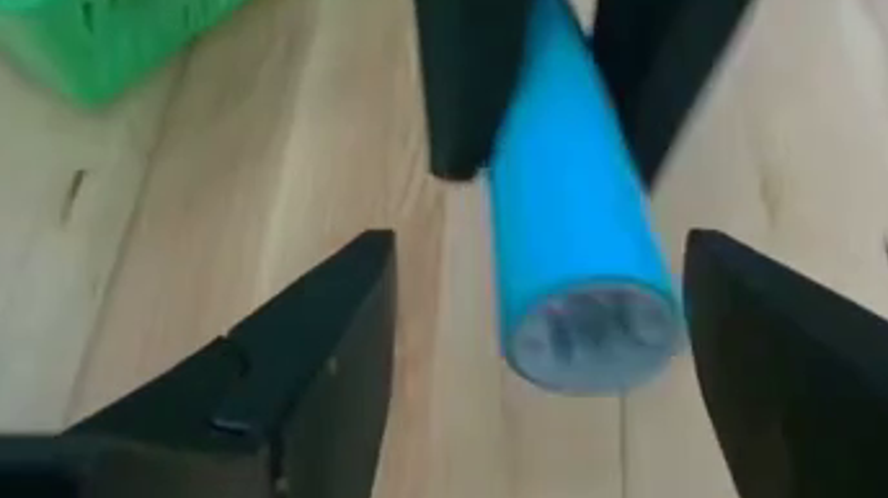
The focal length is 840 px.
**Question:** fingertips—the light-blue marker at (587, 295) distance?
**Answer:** around 0.030 m

